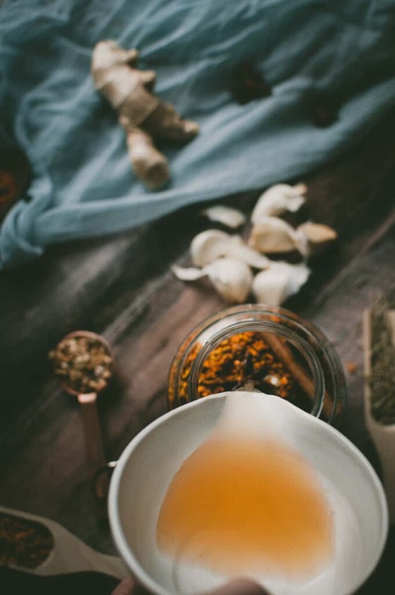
How far from the camera would you say the measuring spoon is?
42.7 cm
how long the ginger root in real life
9.3 cm
How far apart, point to point, are the ginger root at (139, 110) and the measuring spoon at (90, 405)?
18.0 cm
